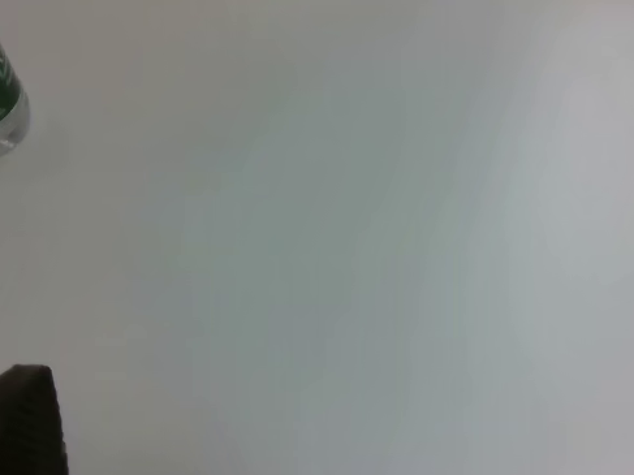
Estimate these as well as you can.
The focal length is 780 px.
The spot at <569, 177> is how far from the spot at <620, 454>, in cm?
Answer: 15.6 centimeters.
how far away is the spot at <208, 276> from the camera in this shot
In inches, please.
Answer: 15.3 inches.
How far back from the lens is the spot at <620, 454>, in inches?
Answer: 13.2 inches.
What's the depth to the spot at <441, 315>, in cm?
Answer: 37.5 centimeters.
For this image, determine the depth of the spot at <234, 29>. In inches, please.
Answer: 19.6 inches.
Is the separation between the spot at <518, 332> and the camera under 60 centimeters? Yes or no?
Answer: Yes.
